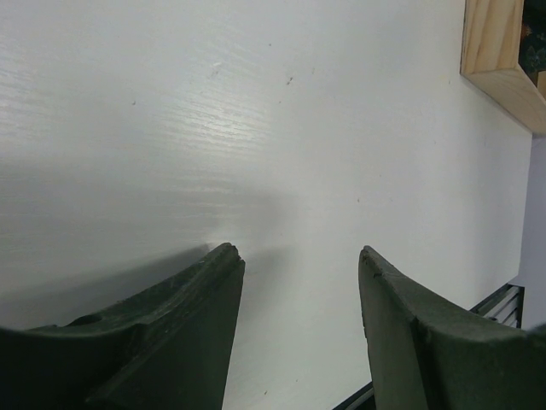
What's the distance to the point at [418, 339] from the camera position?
6.0 centimetres

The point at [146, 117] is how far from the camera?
13.2 centimetres

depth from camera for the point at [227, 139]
15.7 centimetres

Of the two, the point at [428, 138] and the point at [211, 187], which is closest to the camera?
the point at [211, 187]

